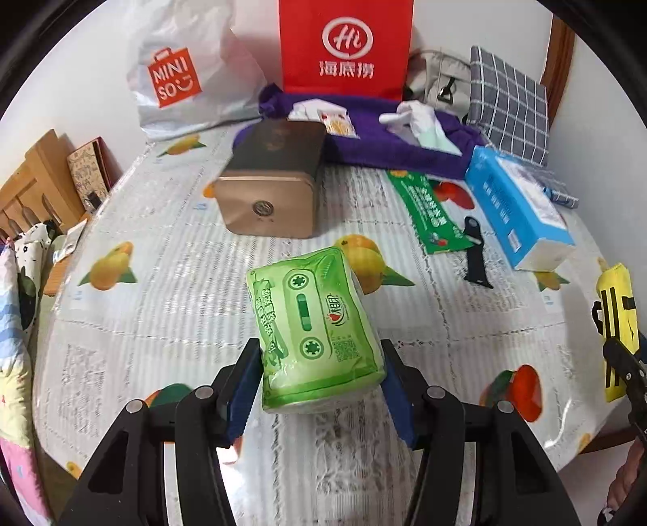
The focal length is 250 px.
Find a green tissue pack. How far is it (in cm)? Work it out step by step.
Pixel: (315, 323)
Opposite edges: (261, 347), (368, 317)
Size in the image = sqrt((368 - 261)**2 + (347 - 317)**2) = 111 px
True size ~ 4.9 cm
Depth = focal length * true size / size in the image = 250 * 4.9 / 111 = 11.0 cm
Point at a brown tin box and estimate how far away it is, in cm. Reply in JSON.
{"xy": [271, 186], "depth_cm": 17.1}
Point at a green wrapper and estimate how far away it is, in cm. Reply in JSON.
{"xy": [424, 210], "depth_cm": 24.0}
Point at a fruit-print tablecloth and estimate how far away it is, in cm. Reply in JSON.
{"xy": [161, 315], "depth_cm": 17.1}
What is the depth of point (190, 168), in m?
0.282
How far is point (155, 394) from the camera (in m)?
0.138
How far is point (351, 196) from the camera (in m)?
0.250
